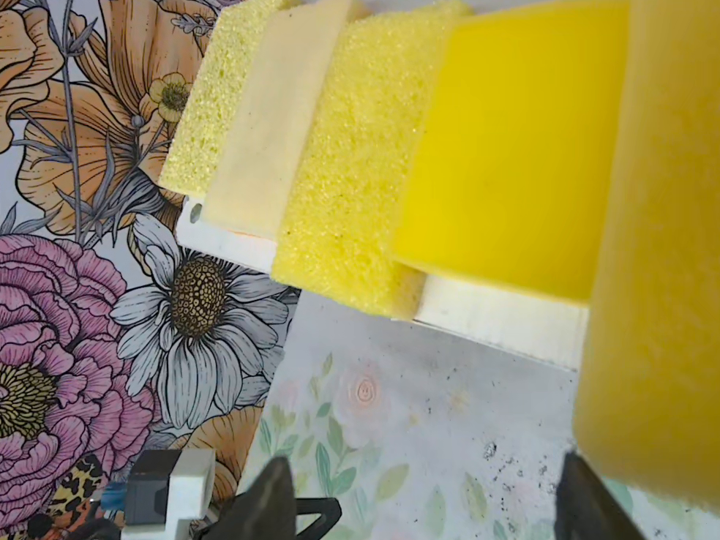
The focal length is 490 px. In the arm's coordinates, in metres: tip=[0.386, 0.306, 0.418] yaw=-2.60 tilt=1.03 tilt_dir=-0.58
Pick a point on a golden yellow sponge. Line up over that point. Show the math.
Golden yellow sponge: pixel (381, 78)
Going straight down, the gripper lands at: (541, 467)
Error right in the image ~ -0.049 m
Error up in the image ~ 0.134 m
Image right, in the arm's axes = (cos(yaw), sin(yaw)) = (cos(-2.60), sin(-2.60)) = (-0.857, -0.516)
Image up, in the arm's axes = (-sin(yaw), cos(yaw)) = (0.516, -0.857)
Move = error right * image right + error up * image up = -0.049 * (-0.857, -0.516) + 0.134 * (0.516, -0.857) = (0.111, -0.090) m
New position = tip + move = (0.386, 0.306) + (0.111, -0.090) = (0.497, 0.216) m
Distance to move = sqrt(0.111**2 + (-0.090)**2) = 0.143 m
Lined up to begin with (within 0.02 m)? 0.143 >= 0.02, so no
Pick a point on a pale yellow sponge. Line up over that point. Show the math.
Pale yellow sponge: pixel (235, 39)
Going straight down, the gripper lands at: (541, 467)
Error right in the image ~ -0.176 m
Error up in the image ~ 0.221 m
Image right, in the arm's axes = (cos(yaw), sin(yaw)) = (cos(-2.60), sin(-2.60)) = (-0.857, -0.516)
Image up, in the arm's axes = (-sin(yaw), cos(yaw)) = (0.516, -0.857)
Move = error right * image right + error up * image up = -0.176 * (-0.857, -0.516) + 0.221 * (0.516, -0.857) = (0.265, -0.099) m
New position = tip + move = (0.386, 0.306) + (0.265, -0.099) = (0.651, 0.207) m
Distance to move = sqrt(0.265**2 + (-0.099)**2) = 0.283 m
Lined up to begin with (within 0.02 m)? 0.283 >= 0.02, so no
